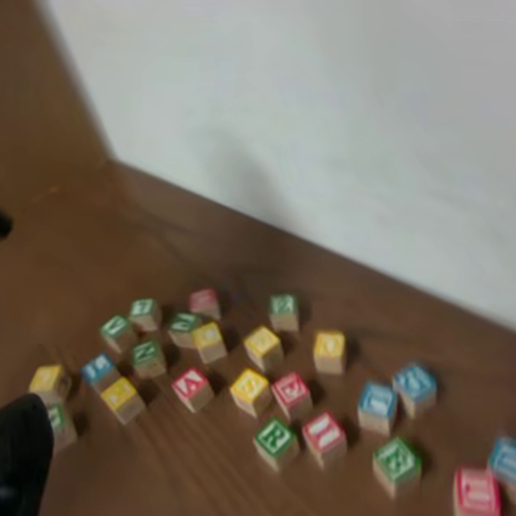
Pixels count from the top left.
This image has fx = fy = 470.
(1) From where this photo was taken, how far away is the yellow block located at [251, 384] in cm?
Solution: 47.7 cm
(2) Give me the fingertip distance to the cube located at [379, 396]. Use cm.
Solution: 37.2 cm
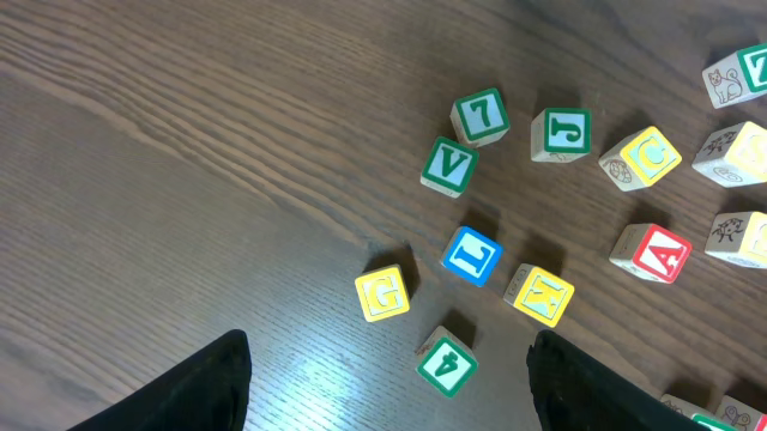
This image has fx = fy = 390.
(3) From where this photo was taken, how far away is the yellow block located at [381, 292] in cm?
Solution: 25.5 cm
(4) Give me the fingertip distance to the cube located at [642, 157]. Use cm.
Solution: 23.9 cm
